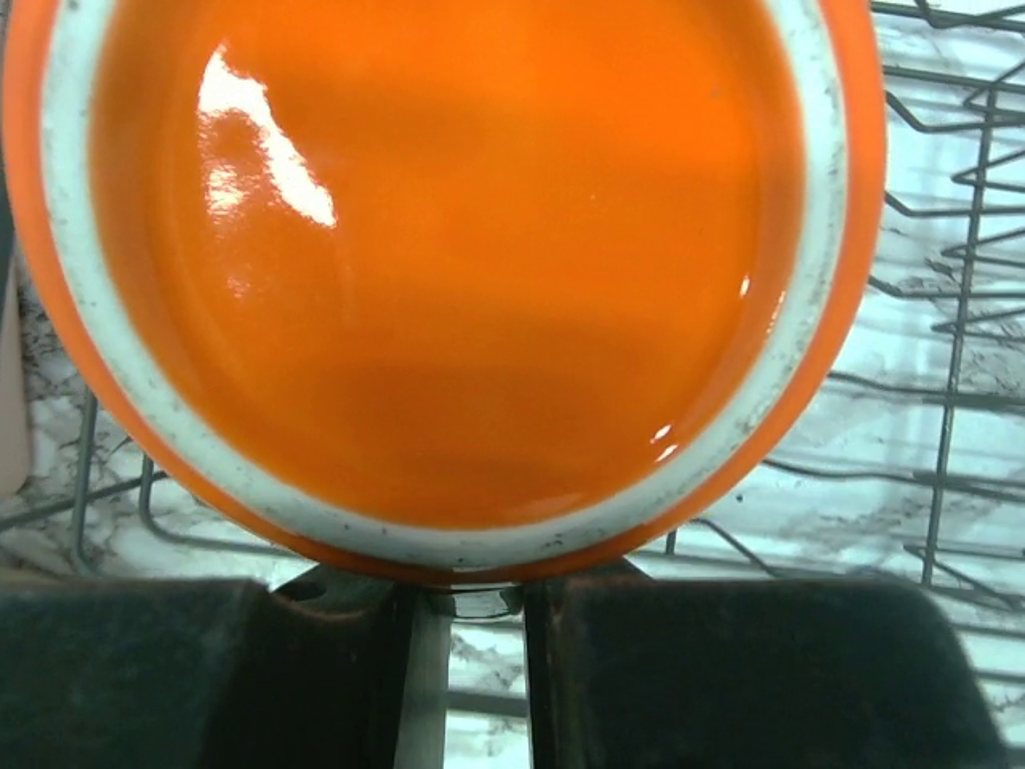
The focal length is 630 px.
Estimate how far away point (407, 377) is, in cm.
9.0
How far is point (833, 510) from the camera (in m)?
0.279
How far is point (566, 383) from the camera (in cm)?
9.0
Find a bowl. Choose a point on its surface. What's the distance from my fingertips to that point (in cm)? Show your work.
Where the fingertips would meet: at (491, 471), depth ≈ 14.9 cm
Bowl: at (460, 289), depth ≈ 8.8 cm
Forward = object depth - fingertip depth = 8.8 - 14.9 = -6.1 cm
Right of the fingertips ≈ -0.2 cm
Down from the fingertips ≈ -3.3 cm
Distance = sqrt(forward^2 + right^2 + down^2) = sqrt((-6.1)^2 + (-0.2)^2 + (-3.3)^2) = 6.9 cm
